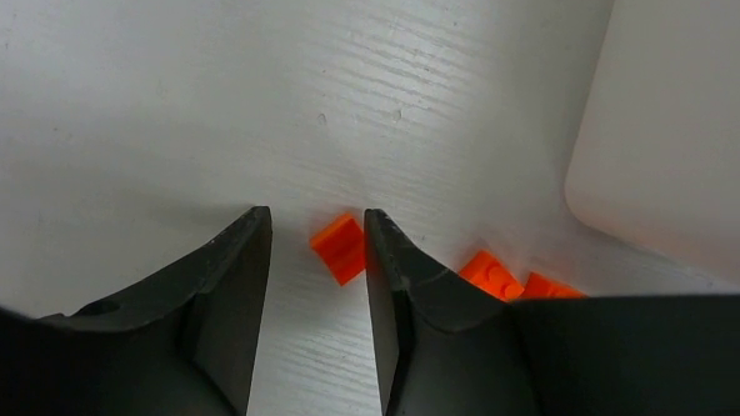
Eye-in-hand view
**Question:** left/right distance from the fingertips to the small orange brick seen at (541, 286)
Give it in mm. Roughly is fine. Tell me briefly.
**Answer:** 71 mm right, roughly.

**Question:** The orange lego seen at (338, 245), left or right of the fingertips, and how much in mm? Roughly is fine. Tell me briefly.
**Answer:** Estimate: 4 mm right.

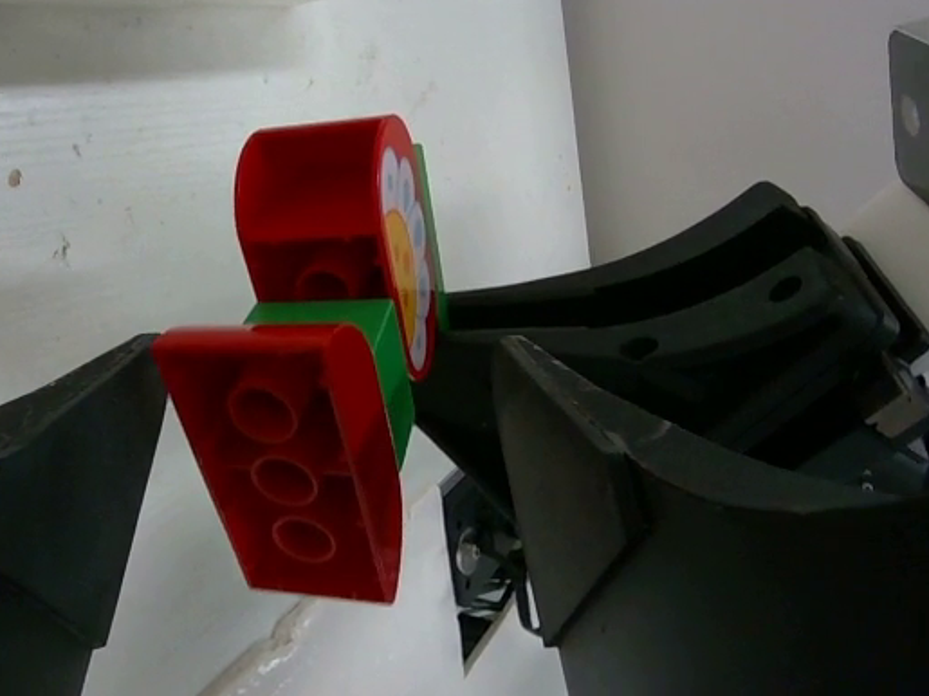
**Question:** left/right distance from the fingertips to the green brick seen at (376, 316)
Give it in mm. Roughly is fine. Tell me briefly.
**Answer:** 8 mm right, roughly.

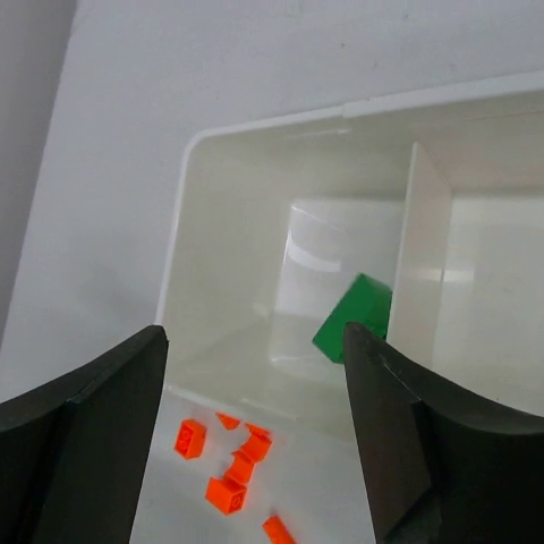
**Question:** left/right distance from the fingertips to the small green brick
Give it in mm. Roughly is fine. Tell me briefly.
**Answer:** 55 mm right, roughly.

